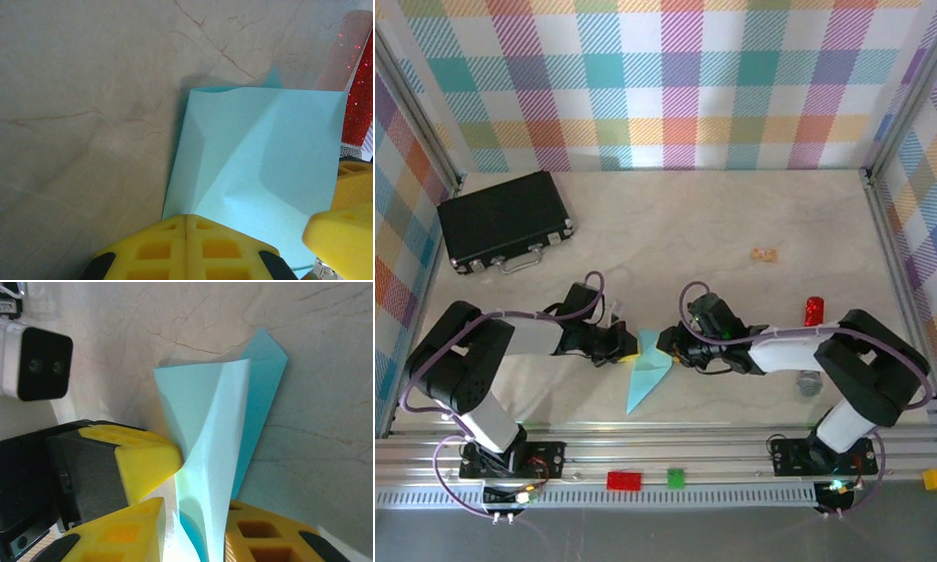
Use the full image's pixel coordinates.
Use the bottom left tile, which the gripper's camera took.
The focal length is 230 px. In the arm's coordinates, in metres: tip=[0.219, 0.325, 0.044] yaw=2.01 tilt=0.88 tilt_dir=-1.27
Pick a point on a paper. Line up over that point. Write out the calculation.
Paper: pixel (215, 433)
Spot straight below the gripper: (233, 482)
Offset right in the picture ~ -0.013 m
Offset up in the picture ~ 0.022 m
Picture right, in the arm's axes = (cos(yaw), sin(yaw)) = (cos(2.01), sin(2.01)) = (-0.425, 0.905)
Picture up, in the arm's axes = (-sin(yaw), cos(yaw)) = (-0.905, -0.425)
Move = offset right * picture right + offset up * picture up = -0.013 * (-0.425, 0.905) + 0.022 * (-0.905, -0.425) = (-0.014, -0.021) m
Target = tip + move = (0.219, 0.325) + (-0.014, -0.021) = (0.205, 0.304) m
Distance to move = sqrt((-0.014)**2 + (-0.021)**2) = 0.025 m
Already lined up (within 0.02 m)? 0.025 >= 0.02, so no
